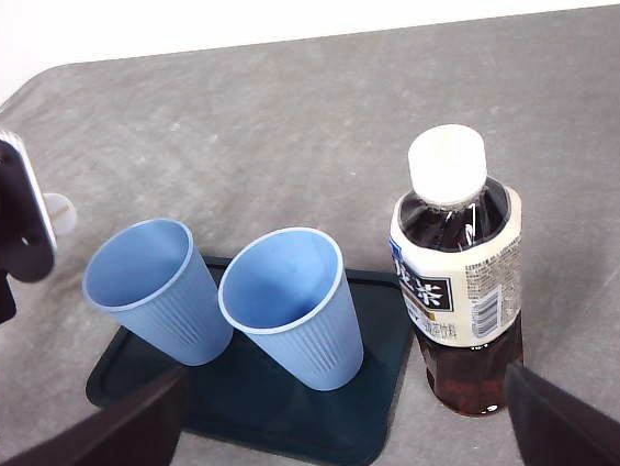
Query: I want to know how far the bottle is from the camera. Report lengths in inches. Reply in plain English.
Result: Looks like 8.3 inches.
Query: In the real world, how wide is the bottle? Report lengths in inches. Reply in plain English.
Result: Close to 2.3 inches.
